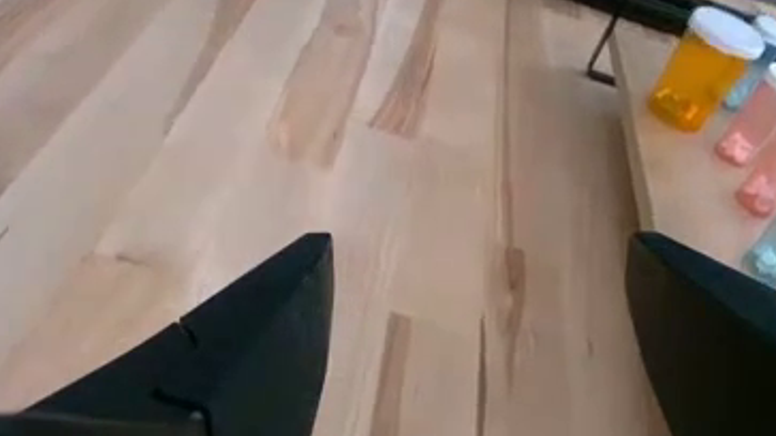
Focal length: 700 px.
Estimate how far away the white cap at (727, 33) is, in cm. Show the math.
True span: about 4.5 cm
Endpoints: (690, 15), (761, 50)
Span in pixels = sqrt((761 - 690)^2 + (50 - 15)^2) = 79 px
Distance from the camera = focal length * true span / span in pixels = 700 * 4.5 / 79 = 39.9 cm
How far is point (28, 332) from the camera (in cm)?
25.8
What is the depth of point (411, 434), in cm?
27.4
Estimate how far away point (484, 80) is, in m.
0.501
